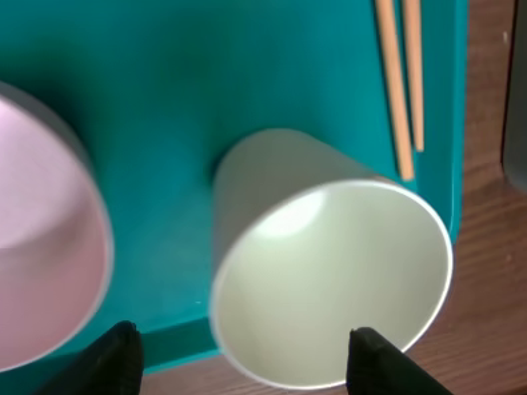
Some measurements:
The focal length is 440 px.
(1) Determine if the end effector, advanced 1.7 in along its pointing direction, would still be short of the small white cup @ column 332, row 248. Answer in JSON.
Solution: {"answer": true}
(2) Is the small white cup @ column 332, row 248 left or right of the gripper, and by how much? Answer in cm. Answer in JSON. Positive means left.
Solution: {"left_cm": -3.8}
